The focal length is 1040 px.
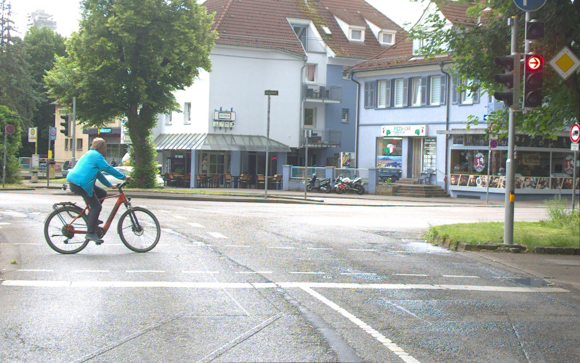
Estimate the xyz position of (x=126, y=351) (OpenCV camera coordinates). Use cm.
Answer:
(-128, 137, 819)

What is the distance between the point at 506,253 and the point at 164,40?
1057 inches

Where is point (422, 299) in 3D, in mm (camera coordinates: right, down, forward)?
(1496, 1341, 11544)

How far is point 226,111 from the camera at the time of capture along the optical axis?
6350cm

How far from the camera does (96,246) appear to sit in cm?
1551

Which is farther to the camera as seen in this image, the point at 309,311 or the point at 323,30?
the point at 323,30

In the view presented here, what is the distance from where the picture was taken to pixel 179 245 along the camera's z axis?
17649mm

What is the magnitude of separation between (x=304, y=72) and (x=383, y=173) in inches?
480

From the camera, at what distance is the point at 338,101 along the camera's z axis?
219 ft

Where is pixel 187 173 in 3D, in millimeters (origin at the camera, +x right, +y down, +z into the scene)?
(-6561, -273, 67554)

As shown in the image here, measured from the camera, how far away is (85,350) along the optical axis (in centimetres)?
811

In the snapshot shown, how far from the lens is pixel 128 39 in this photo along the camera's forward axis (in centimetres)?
4298

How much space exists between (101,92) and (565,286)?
3327 cm

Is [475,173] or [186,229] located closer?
[186,229]

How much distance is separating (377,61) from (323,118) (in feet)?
23.3

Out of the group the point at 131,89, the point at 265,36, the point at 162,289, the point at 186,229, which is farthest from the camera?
the point at 265,36

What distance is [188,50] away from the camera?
4568 centimetres

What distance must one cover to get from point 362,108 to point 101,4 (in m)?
29.8

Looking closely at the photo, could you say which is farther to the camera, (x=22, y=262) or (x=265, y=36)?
(x=265, y=36)

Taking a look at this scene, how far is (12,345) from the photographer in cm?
837

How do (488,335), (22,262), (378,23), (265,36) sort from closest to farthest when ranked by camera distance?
(488,335) < (22,262) < (265,36) < (378,23)

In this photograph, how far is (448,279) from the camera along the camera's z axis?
13.8 m

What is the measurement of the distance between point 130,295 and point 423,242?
10.8m
